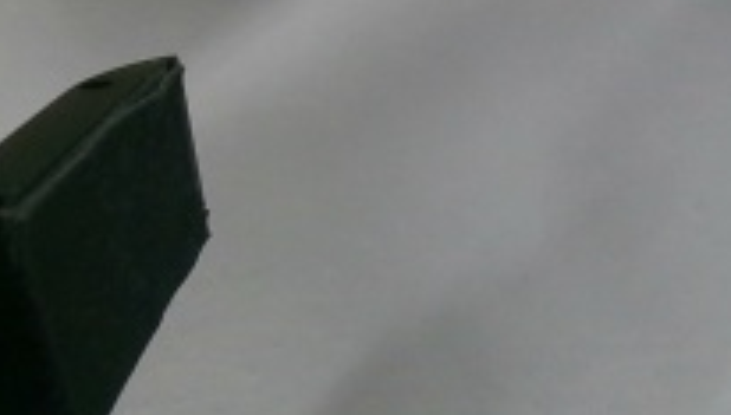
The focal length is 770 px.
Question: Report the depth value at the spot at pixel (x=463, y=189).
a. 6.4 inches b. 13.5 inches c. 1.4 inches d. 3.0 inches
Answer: a. 6.4 inches

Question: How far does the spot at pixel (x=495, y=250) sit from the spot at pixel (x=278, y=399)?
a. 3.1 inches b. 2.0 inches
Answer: b. 2.0 inches

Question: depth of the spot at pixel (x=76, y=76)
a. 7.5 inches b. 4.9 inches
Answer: a. 7.5 inches

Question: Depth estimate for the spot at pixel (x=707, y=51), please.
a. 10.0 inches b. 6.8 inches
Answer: b. 6.8 inches

